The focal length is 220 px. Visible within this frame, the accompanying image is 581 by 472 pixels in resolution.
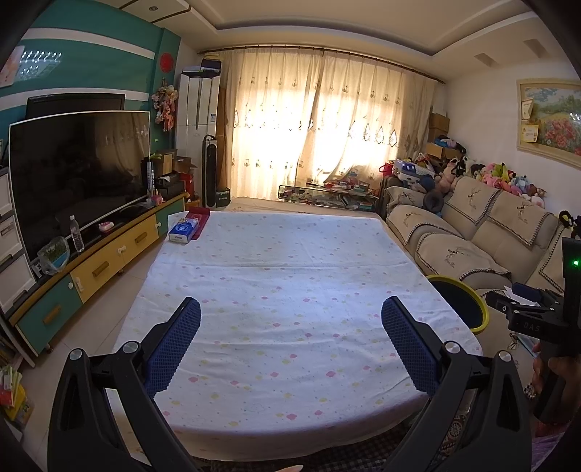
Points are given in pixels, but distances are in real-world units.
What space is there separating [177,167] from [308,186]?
5.574ft

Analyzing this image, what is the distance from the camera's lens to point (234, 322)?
0.299m

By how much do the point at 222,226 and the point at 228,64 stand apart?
3.079m

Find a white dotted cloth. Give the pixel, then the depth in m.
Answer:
(291,291), 0.382 m

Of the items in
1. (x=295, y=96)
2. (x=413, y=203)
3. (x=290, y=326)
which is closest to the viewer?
(x=290, y=326)

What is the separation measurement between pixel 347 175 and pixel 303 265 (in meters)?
2.763

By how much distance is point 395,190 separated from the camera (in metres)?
2.238

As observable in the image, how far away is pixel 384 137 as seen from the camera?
2.645 metres

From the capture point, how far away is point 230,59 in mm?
2309

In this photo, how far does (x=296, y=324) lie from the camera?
30.7 centimetres

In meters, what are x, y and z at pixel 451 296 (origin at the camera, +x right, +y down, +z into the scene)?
(0.484, 0.170, 0.516)

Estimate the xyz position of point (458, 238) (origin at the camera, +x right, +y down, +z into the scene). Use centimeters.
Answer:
(131.5, -1.0, 135.7)

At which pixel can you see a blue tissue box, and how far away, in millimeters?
[184,231], 489 millimeters

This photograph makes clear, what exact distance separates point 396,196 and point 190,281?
7.677 feet

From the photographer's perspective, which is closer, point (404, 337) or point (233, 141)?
point (404, 337)

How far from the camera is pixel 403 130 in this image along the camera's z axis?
8.357ft

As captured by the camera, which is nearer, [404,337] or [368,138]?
[404,337]

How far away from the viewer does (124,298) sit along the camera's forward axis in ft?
3.937

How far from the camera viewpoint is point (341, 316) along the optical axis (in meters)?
0.331
